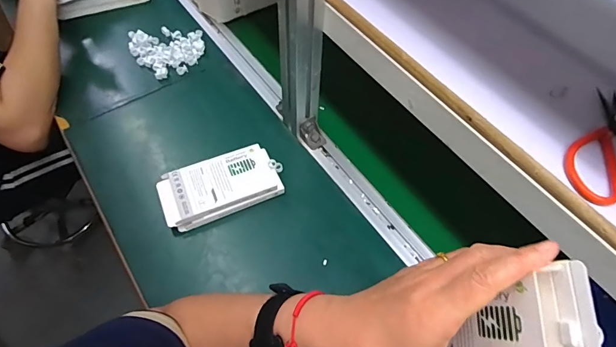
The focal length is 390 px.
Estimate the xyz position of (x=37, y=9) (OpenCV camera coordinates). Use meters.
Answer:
(-0.421, -0.254, 0.612)

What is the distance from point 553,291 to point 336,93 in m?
0.47

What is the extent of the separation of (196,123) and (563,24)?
0.54 metres

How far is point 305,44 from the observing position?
479 millimetres

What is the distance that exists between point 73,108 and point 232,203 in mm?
333

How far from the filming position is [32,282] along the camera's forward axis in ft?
3.57

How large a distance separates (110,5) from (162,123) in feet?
1.04

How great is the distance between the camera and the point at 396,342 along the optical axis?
9.46 inches

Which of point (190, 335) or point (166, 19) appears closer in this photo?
point (190, 335)

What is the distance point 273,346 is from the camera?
29.8 cm

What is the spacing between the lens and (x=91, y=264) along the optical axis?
42.01 inches

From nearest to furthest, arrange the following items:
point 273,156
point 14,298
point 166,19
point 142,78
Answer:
point 273,156 → point 142,78 → point 166,19 → point 14,298

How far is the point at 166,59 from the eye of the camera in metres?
0.68

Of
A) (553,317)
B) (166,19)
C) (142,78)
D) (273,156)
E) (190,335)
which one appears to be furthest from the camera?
(166,19)

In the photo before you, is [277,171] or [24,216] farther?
[24,216]

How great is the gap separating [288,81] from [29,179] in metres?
0.66

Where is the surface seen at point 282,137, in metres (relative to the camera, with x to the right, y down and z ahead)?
(-0.040, -0.055, 0.608)

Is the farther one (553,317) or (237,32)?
(237,32)

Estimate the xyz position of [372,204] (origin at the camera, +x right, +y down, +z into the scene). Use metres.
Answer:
(0.092, 0.045, 0.559)

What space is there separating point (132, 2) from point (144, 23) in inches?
2.22

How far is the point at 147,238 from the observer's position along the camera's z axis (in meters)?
0.51

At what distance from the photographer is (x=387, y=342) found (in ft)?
0.80

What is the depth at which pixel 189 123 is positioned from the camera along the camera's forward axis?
614mm
